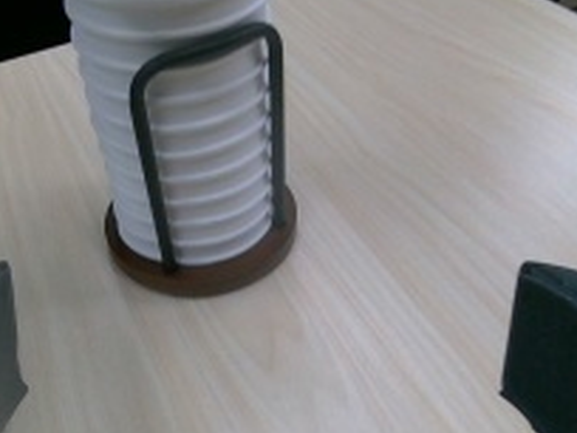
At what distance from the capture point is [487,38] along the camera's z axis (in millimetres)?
503

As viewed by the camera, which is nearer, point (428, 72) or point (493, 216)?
point (493, 216)

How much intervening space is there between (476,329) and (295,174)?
0.478 ft

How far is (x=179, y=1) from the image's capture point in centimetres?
22.6

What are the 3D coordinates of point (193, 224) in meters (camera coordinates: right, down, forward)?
(-0.046, 0.004, 0.293)

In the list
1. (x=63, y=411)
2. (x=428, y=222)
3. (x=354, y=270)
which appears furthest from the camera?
(x=428, y=222)

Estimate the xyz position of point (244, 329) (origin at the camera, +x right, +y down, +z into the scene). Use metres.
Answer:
(-0.022, 0.056, 0.300)

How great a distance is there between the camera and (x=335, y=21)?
533 millimetres

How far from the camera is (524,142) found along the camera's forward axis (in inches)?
15.98

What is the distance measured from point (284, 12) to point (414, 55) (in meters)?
0.13

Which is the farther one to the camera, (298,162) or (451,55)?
(451,55)

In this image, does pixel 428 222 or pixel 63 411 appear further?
pixel 428 222

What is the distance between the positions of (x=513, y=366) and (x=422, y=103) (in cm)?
36.0

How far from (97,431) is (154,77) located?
153 mm

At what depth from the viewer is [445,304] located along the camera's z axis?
1.021 ft

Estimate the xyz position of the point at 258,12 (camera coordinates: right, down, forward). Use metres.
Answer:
(-0.013, -0.081, 0.252)

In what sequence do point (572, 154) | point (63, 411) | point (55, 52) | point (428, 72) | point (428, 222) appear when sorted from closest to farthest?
1. point (63, 411)
2. point (428, 222)
3. point (572, 154)
4. point (428, 72)
5. point (55, 52)

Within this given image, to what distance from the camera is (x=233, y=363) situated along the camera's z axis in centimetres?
28.5

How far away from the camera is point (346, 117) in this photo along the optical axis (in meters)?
0.43

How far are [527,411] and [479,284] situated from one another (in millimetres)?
232

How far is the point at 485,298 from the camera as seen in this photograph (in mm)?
314

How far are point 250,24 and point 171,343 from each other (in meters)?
0.15

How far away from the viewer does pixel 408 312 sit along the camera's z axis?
1.007ft
